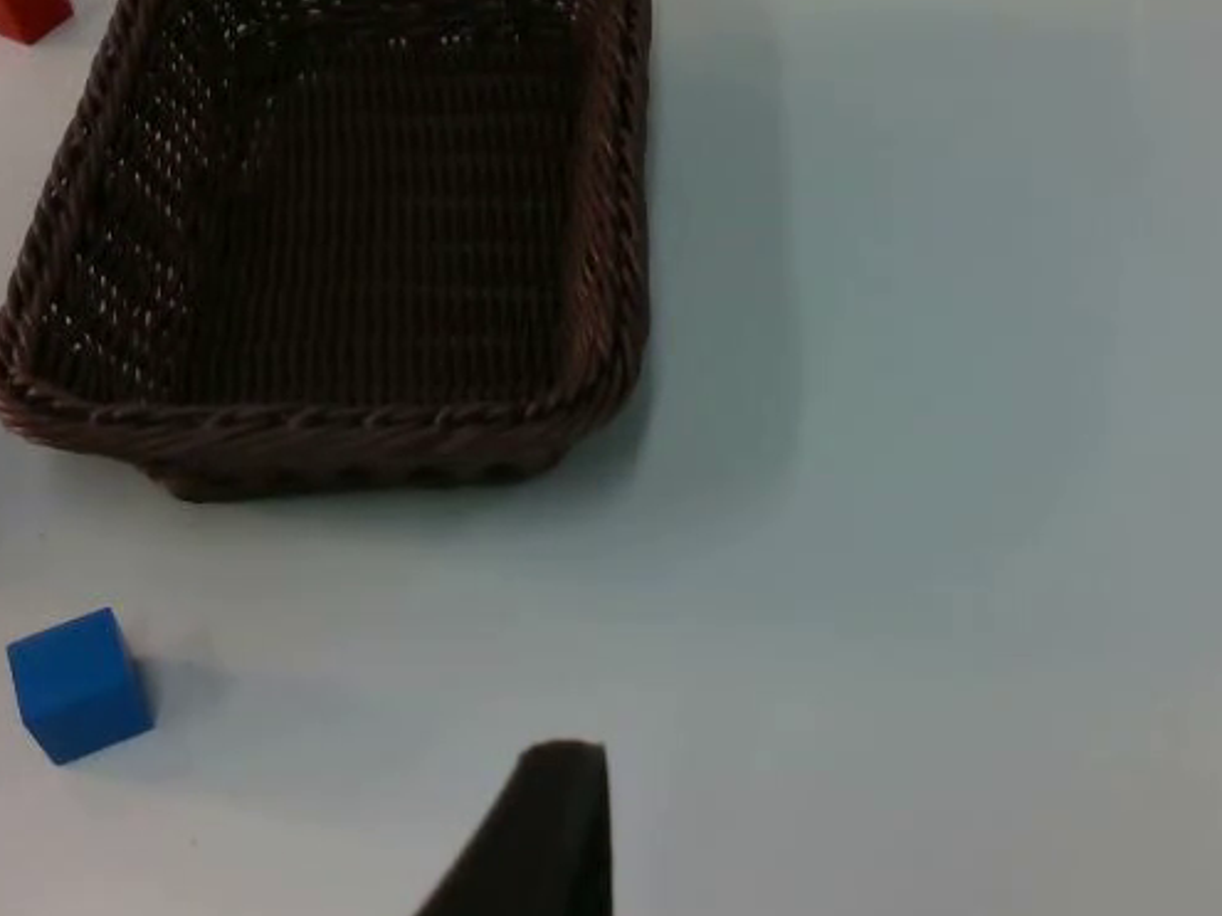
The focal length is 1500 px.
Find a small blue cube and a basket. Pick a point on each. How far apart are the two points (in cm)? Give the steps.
Small blue cube: at (75, 680), depth ≈ 41.8 cm
Basket: at (339, 240), depth ≈ 55.8 cm
Difference across the image ≈ 14.6 cm
Depth difference = 55.8 − 41.8 = 14.0 cm
Distance = √(difference across the image² + depth difference²) = √(14.6² + 14.0²) = 20.2 cm
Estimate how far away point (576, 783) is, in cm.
10.6
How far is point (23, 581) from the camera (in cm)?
47.2
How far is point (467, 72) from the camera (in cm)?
62.1
